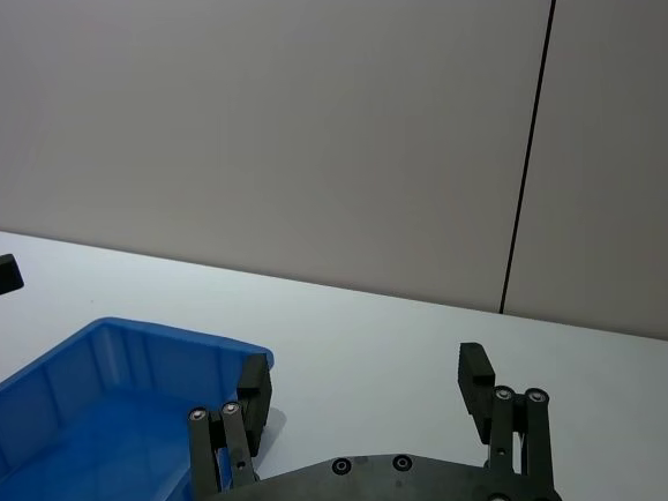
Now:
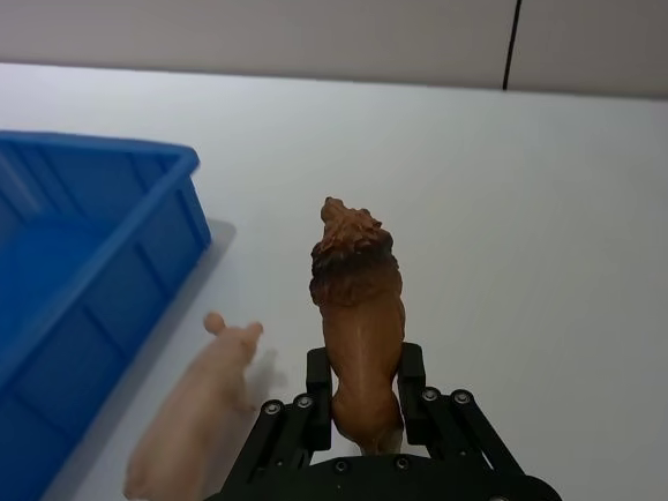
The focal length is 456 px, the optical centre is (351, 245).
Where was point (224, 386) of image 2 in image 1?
out of view
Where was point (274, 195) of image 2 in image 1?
[317, 388]
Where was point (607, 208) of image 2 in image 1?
[591, 423]
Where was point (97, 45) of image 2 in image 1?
[171, 242]
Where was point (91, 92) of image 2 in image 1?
[160, 280]
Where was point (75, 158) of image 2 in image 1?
[170, 346]
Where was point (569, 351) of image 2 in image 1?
out of view
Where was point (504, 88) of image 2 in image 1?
[501, 311]
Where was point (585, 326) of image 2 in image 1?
out of view
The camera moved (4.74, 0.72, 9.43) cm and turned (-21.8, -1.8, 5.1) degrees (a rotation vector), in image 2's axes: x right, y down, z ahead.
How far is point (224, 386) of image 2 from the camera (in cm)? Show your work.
In image 1: out of view, so can't triangulate
Estimated depth ≈ 20.2 cm
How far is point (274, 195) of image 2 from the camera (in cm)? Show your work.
In image 1: (317, 388)
Lens distortion: small
Without the rotation = (317, 388) rotated by (21.8, 1.8, -5.1) degrees = (337, 212)
Shift in x = 337 - 274 = 63 px
Pixels from centre = 337 - 351 = -14 px
Depth = (focal length · move right - pixels from centre · move ahead) / shift = (456 · 4.74 - (-14) · 9.43) / 63 = (2161.44 - (-132.02)) / 63 = 2293.46 / 63 = 36.4 cm
